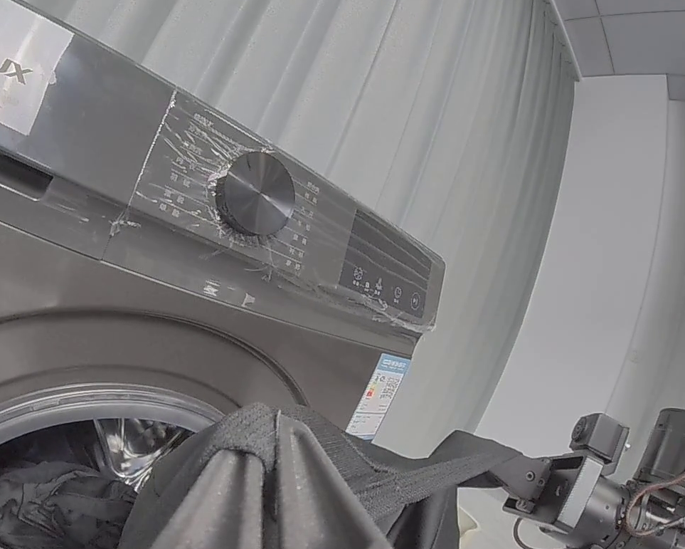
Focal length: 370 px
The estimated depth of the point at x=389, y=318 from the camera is 389 mm.
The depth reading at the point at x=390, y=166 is 1174 mm.
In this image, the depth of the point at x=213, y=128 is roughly 226 mm.
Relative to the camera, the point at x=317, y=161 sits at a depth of 976 mm.
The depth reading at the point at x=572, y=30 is 2200 mm.
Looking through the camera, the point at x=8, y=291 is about 160 mm away.
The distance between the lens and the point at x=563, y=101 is 2423 mm.
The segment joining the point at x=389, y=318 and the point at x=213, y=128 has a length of 256 mm.
